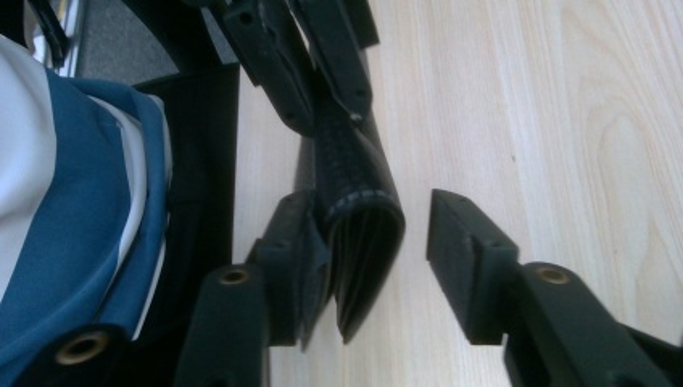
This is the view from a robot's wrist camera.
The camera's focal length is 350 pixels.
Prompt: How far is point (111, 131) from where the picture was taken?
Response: 27.5 cm

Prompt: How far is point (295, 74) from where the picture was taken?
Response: 10.4 cm

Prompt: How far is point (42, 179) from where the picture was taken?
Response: 21.0 cm

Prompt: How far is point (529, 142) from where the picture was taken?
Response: 22.4 cm

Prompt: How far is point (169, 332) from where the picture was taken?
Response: 6.3 cm

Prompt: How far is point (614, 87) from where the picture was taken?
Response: 22.4 cm

